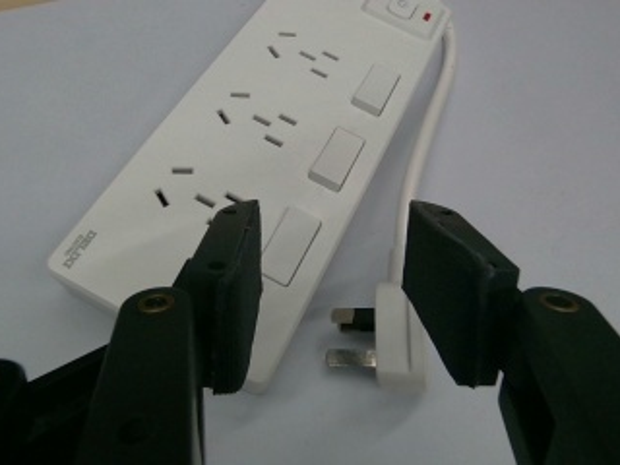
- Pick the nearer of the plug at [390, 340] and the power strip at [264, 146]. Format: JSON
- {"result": "plug"}
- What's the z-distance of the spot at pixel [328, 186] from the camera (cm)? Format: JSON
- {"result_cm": 16.8}
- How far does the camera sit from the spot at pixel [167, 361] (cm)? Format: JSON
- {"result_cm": 6.1}
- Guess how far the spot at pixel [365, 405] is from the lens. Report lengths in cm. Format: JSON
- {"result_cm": 15.8}
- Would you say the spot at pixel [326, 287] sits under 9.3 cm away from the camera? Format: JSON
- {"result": false}
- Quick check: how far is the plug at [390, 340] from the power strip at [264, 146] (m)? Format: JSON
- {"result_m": 0.090}
